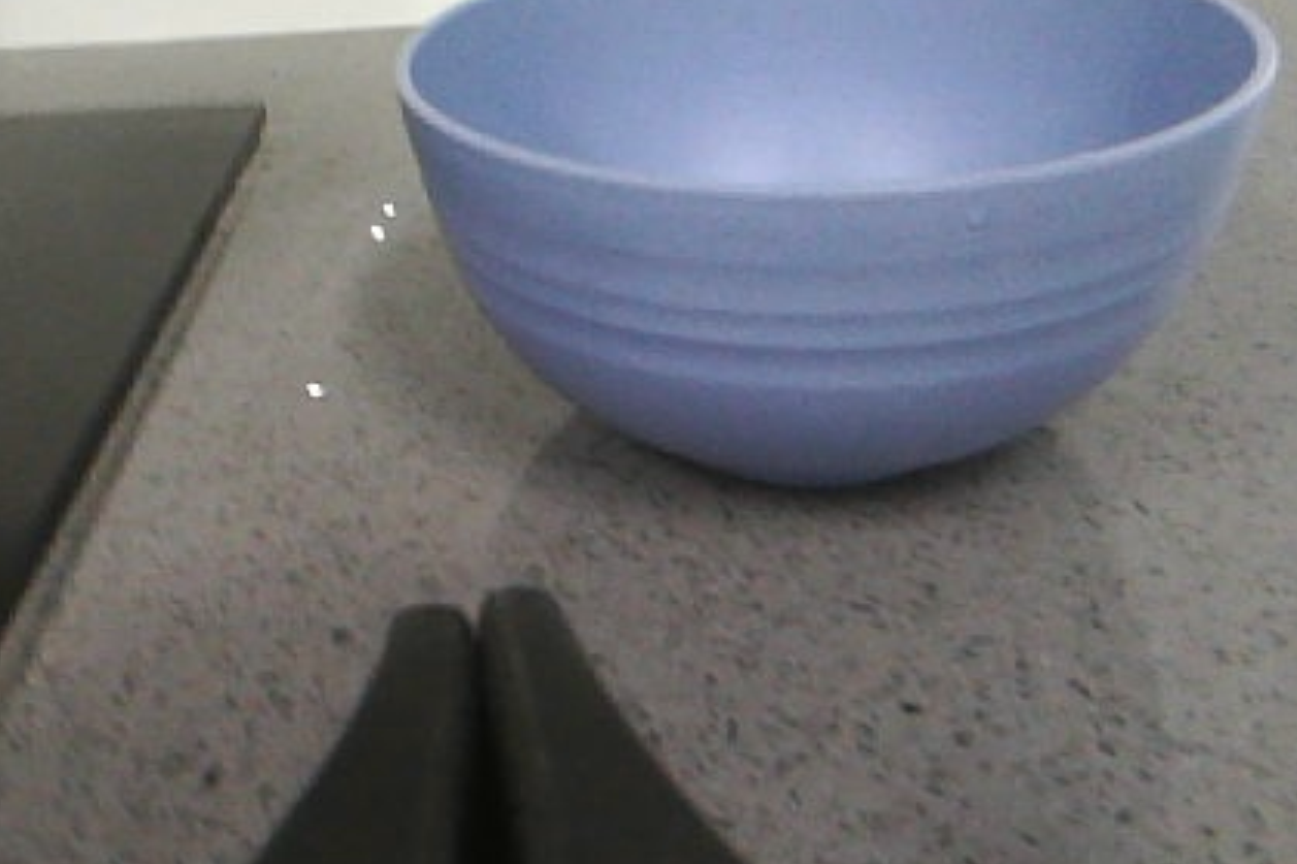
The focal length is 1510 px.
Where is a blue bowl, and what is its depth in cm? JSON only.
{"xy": [843, 193], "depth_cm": 20.5}
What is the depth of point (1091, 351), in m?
0.23
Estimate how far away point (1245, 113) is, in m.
0.22
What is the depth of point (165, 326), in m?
0.36
